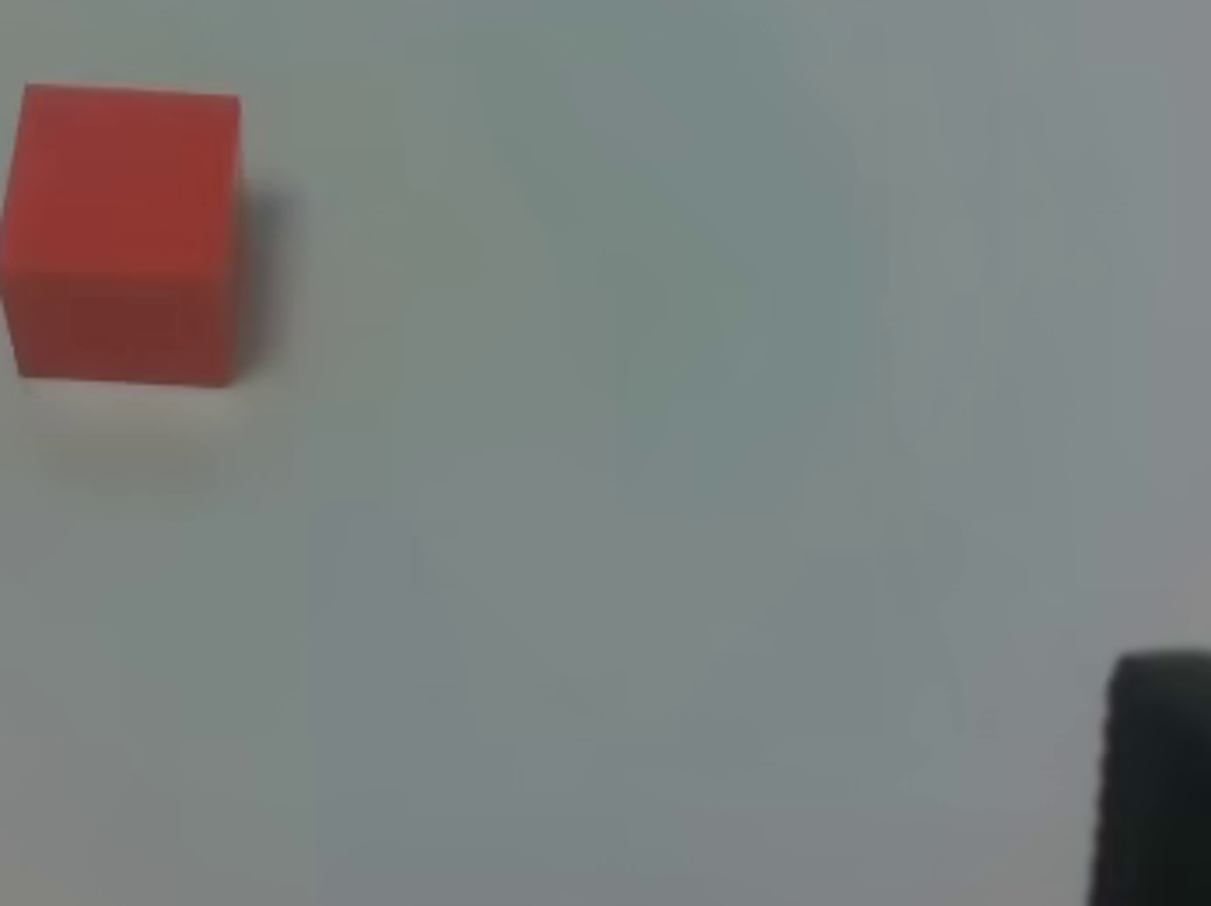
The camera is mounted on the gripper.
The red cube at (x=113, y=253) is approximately 4.2cm in width.
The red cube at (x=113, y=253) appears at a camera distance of 37.4cm.
